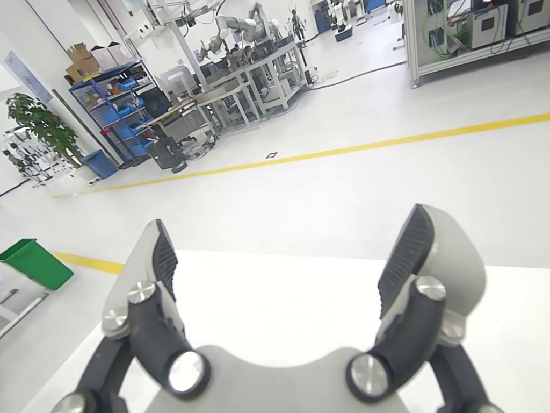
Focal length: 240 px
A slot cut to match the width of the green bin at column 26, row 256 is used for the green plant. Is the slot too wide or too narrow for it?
Too narrow
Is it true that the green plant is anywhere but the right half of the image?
Yes
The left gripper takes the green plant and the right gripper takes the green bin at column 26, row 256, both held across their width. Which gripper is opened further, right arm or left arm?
Left arm
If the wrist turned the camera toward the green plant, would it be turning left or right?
Left
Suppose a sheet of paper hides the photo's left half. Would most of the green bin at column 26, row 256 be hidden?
Yes
